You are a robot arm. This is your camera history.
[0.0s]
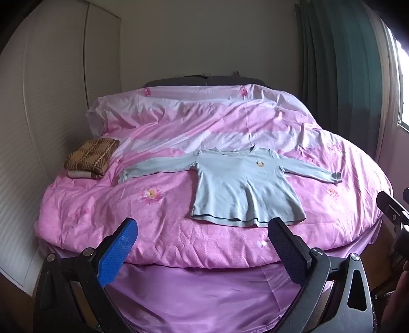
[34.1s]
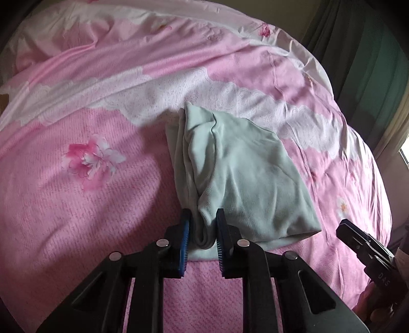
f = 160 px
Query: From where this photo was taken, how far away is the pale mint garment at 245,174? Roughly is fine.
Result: 6 in
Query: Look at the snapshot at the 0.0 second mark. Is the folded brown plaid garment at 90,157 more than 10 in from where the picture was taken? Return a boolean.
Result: true
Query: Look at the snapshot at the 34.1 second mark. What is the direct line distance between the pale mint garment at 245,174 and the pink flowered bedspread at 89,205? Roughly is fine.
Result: 6 in
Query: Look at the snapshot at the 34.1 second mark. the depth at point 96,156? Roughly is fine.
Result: 5 in
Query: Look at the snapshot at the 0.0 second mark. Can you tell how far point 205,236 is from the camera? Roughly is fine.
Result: 14 in
